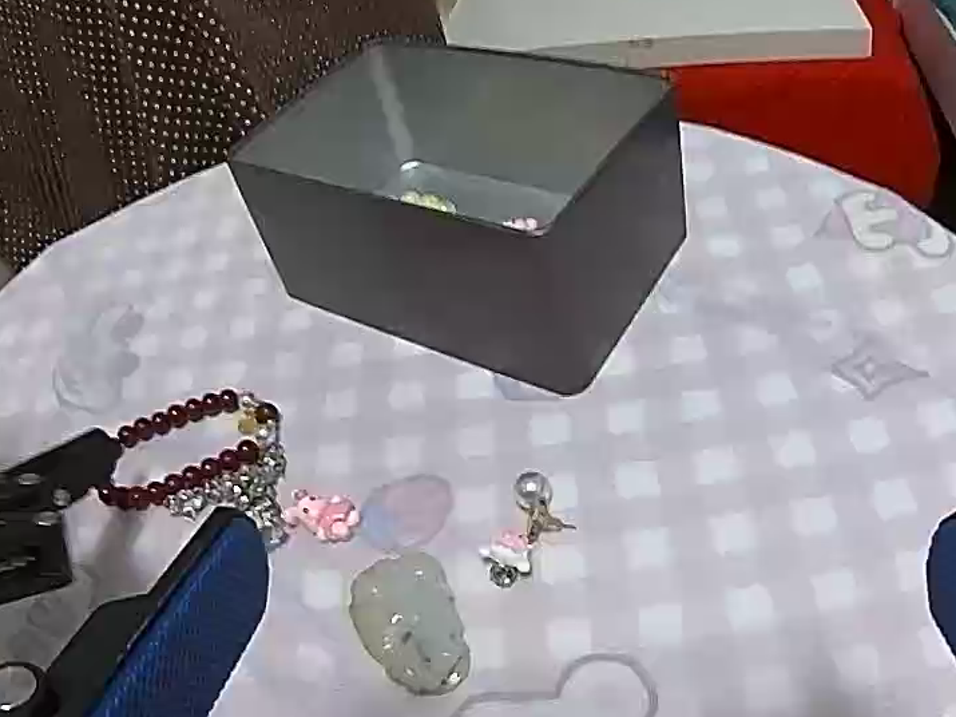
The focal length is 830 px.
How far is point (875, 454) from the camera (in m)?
0.236
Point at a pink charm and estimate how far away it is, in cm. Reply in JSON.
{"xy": [332, 515], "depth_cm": 23.9}
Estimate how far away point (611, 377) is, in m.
0.273
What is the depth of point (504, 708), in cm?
19.4
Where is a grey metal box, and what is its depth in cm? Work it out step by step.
Position in the image: (570, 147)
Opposite edges: (406, 337), (510, 54)
Apparent size = √((510 − 406)² + (337 − 54)²) = 302 px
True size ≈ 11.5 cm
Depth = focal length × true size / apparent size = 830 × 11.5 / 302 = 31.6 cm
